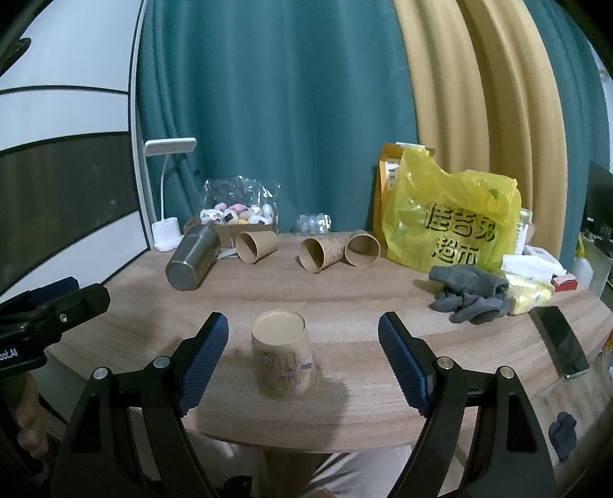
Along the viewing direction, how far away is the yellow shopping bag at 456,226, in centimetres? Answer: about 40.2 centimetres
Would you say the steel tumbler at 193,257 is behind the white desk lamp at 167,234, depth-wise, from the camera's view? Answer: nope
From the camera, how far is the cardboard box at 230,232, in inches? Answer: about 22.7 inches
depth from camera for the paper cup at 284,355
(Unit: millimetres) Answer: about 198 millimetres
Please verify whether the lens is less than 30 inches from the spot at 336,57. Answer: yep
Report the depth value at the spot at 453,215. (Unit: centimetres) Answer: about 41.2 centimetres
